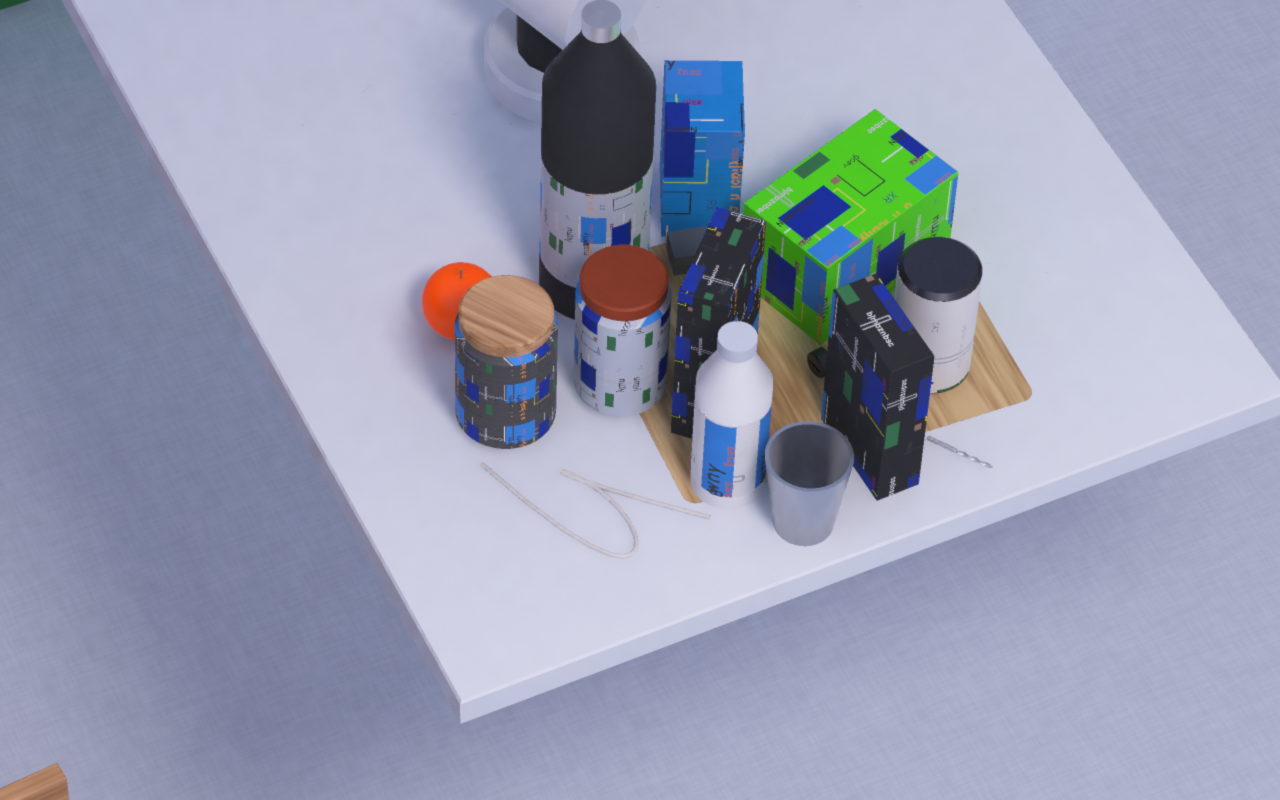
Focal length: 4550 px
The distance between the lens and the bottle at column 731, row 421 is 3.5 m.
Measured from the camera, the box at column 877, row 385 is 3.5 m away.
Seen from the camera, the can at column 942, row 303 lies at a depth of 3.5 m.
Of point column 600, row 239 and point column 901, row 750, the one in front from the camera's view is point column 600, row 239.
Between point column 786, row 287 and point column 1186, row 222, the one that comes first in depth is point column 786, row 287.
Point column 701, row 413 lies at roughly 3.5 m from the camera.
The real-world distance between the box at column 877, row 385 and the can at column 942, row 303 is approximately 0.1 m.
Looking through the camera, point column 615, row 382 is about 3.6 m away.
